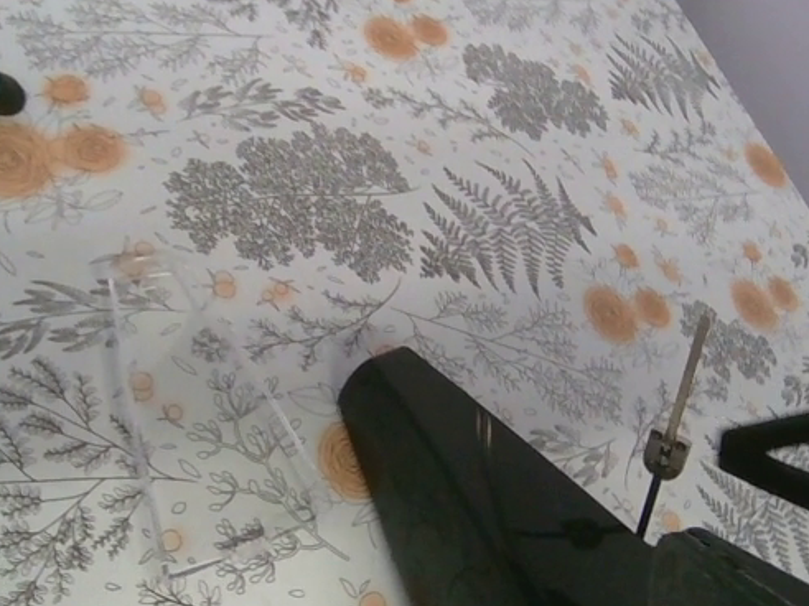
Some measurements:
Q1. Left or right: which way must the jaws travel to line up with the metronome at (x=493, y=542)? Answer in a sentence.
A1. For the metronome at (x=493, y=542), it's right.

Q2. What advance is still needed to bring the fingertips level with the metronome at (x=493, y=542)? Tell me briefly.
A2. 13 centimeters more.

